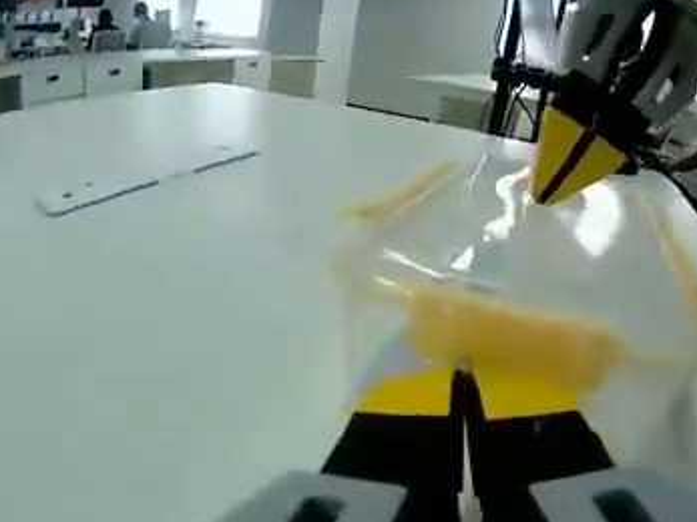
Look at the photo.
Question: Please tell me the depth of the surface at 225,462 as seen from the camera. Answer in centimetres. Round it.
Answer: 15

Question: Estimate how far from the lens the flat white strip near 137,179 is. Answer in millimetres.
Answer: 415

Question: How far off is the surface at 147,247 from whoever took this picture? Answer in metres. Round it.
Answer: 0.30

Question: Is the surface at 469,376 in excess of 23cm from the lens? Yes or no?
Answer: No

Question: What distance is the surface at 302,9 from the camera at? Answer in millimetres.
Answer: 4088

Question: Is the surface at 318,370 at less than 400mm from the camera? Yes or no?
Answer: Yes

